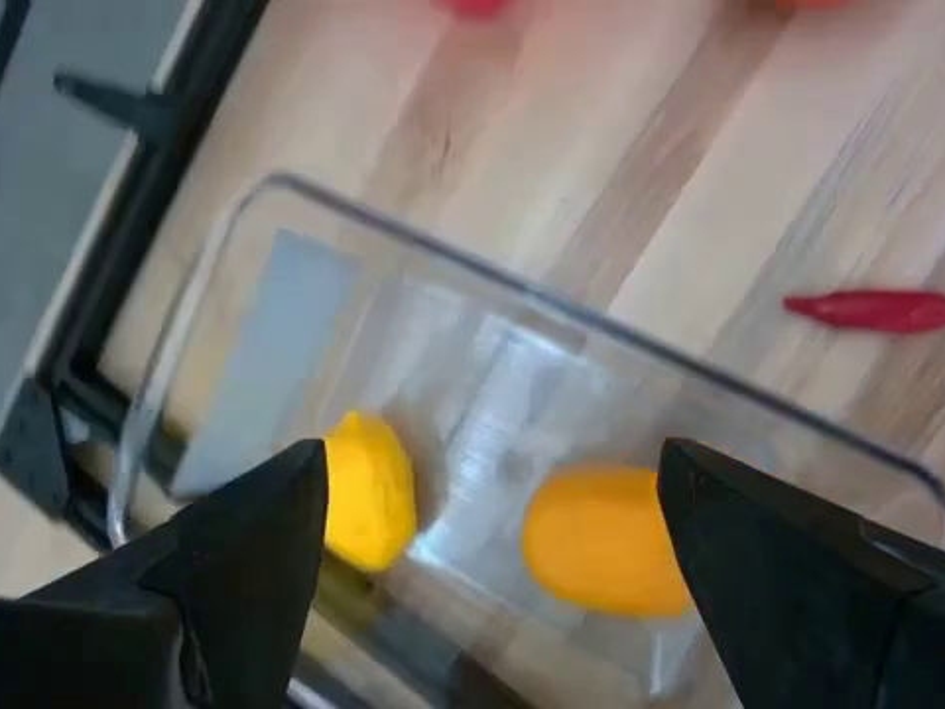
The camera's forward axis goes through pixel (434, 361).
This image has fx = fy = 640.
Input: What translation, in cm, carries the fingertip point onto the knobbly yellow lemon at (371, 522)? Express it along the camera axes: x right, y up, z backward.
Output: (-3.7, -4.9, -15.8)
